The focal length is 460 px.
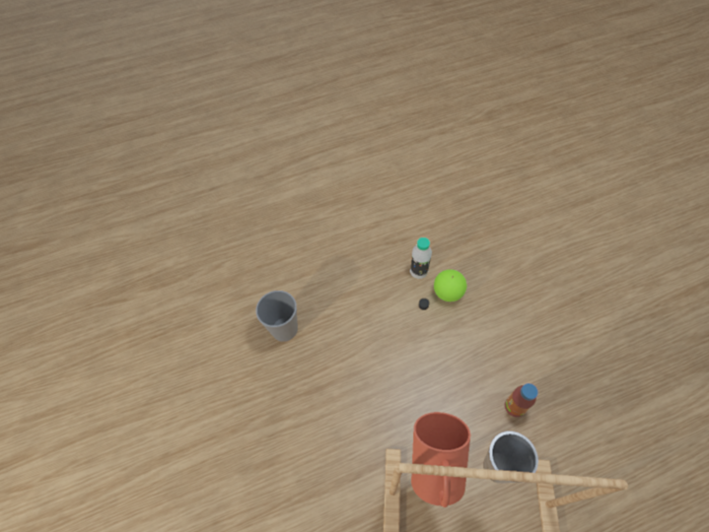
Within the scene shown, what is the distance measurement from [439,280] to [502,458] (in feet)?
1.474

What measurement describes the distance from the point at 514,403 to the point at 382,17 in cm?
157.0

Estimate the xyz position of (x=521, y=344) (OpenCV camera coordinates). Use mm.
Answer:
(389, 182, 1067)

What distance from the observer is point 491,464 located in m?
0.657

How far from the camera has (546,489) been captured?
898 mm

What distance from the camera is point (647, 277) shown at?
1.145 m

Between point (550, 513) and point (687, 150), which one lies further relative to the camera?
point (687, 150)

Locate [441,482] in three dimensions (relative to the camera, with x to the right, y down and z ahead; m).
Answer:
(0.131, 0.325, 0.694)

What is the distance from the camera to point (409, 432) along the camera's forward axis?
974 millimetres

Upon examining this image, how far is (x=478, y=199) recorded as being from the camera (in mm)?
1299

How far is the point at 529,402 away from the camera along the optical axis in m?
0.904

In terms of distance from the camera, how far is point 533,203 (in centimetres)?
128.3

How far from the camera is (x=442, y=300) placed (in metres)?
1.134

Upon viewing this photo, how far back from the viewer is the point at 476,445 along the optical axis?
0.955 meters

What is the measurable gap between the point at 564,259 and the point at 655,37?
43.88 inches

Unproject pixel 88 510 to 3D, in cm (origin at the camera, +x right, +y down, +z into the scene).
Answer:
(-53.1, 48.9, 92.2)

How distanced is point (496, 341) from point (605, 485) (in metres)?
0.475

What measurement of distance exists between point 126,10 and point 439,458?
84.86 inches

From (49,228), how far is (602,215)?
5.127ft
